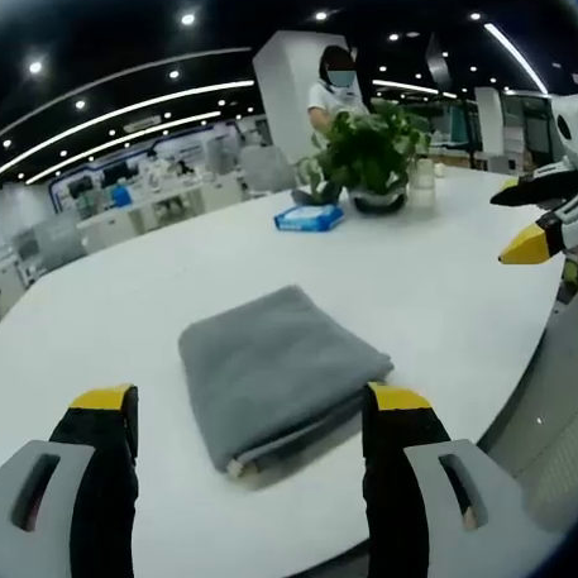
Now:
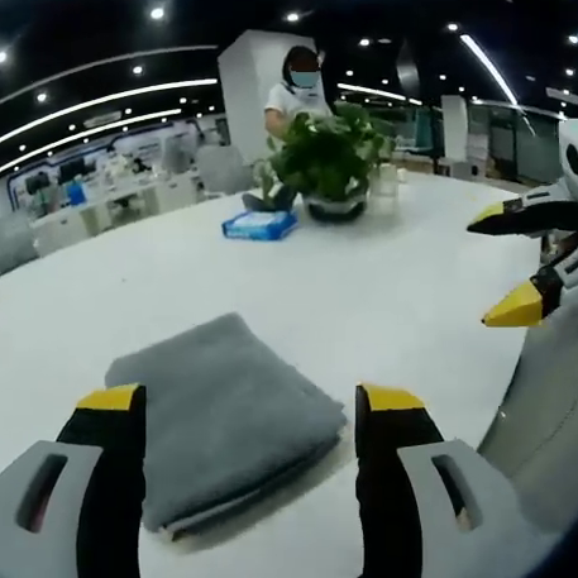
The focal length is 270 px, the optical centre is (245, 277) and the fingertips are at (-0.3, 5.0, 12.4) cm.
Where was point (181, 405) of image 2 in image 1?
[246, 361]
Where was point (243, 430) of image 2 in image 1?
[303, 377]
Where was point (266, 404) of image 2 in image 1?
[323, 356]
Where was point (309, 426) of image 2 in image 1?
[360, 373]
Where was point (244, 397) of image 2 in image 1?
[303, 352]
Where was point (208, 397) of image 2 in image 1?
[271, 353]
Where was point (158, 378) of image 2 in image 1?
[225, 342]
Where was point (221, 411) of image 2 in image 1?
[284, 363]
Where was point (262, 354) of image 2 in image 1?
[319, 317]
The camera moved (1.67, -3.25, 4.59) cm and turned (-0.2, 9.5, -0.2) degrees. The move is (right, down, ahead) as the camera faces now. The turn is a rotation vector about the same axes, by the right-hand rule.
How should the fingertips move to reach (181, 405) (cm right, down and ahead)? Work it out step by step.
Match in image 1: (246, 361)
Lens distortion: too large to triangulate
Depth by eye ≈ 22.5 cm
Right of the camera ≈ -5.9 cm
Down from the camera ≈ 11.9 cm
From the fingertips = (right, down, depth) − fingertips = (-5.9, 11.9, 22.5) − (-0.3, 5.0, 12.4) = (-5.6, 6.9, 10.1) cm
Between the fingers? no
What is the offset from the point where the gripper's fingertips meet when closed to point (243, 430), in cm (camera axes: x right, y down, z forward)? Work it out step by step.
Match in image 1: (303, 377)
Lens distortion: too large to triangulate
Depth by eye ≈ 19.5 cm
Right of the camera ≈ -0.1 cm
Down from the camera ≈ 12.6 cm
From the fingertips = (right, down, depth) − fingertips = (-0.1, 12.6, 19.5) − (-0.3, 5.0, 12.4) = (0.2, 7.6, 7.1) cm
Between the fingers? no
